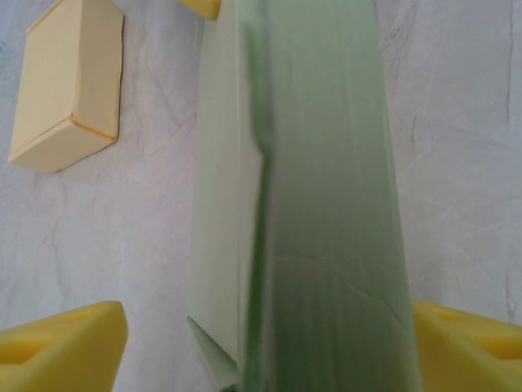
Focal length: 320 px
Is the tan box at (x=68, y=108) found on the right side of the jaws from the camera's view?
No.
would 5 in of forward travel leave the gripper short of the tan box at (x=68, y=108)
Yes.
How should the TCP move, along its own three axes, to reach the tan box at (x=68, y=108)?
5.9 in to the left, 1.0 in up, 7.4 in forward.
